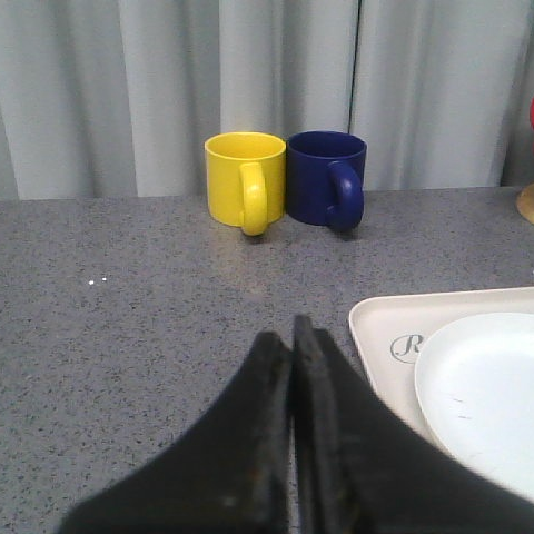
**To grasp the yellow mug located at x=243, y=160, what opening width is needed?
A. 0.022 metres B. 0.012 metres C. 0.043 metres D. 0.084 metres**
D. 0.084 metres

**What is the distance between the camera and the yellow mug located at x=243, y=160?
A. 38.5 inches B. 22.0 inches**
B. 22.0 inches

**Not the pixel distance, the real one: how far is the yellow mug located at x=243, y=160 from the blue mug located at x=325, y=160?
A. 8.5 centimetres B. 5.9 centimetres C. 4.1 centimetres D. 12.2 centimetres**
A. 8.5 centimetres

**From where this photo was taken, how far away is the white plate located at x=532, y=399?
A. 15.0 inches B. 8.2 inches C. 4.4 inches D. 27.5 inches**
A. 15.0 inches

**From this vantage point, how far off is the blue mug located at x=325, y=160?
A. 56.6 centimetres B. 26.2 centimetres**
A. 56.6 centimetres

